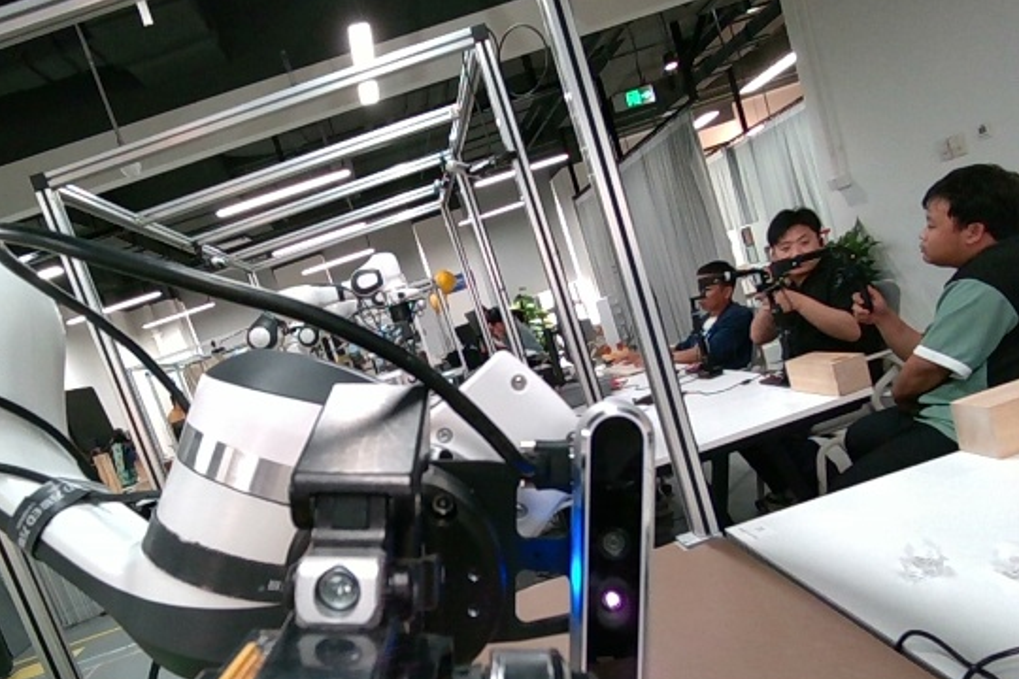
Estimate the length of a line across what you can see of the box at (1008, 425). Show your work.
Actual size ≈ 11.4 cm
Endpoints: (997, 387), (1016, 451)
Size in the image = sqrt((1016 - 997)^2 + (451 - 387)^2) = 67 px
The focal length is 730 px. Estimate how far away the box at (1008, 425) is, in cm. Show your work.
Distance from the camera = focal length * actual size / size in the image = 730 * 11.4 / 67 = 124.2 cm
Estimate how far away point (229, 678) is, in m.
0.153
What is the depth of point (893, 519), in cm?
113.4
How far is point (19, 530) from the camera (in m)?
0.349
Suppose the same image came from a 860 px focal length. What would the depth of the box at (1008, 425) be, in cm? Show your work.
Distance from the camera = focal length * actual size / size in the image = 860 * 11.4 / 67 = 146.3 cm
